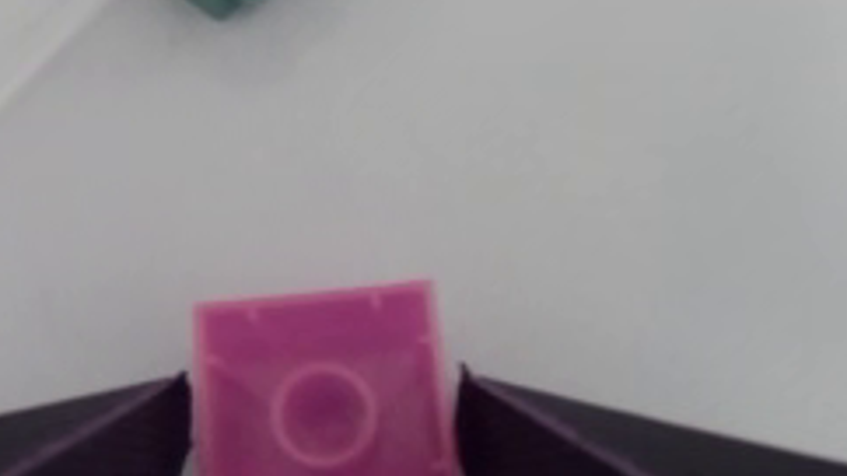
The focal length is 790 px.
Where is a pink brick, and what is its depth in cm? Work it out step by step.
Position in the image: (327, 365)
Opposite edges: (192, 431), (446, 403)
Size in the image = √((446 − 192)² + (431 − 403)²) = 256 px
Real size ≈ 3.2 cm
Depth = focal length × real size ÷ size in the image = 790 × 3.2 ÷ 256 = 9.9 cm
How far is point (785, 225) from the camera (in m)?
0.12
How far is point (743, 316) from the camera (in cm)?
11.5
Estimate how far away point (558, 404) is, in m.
0.08
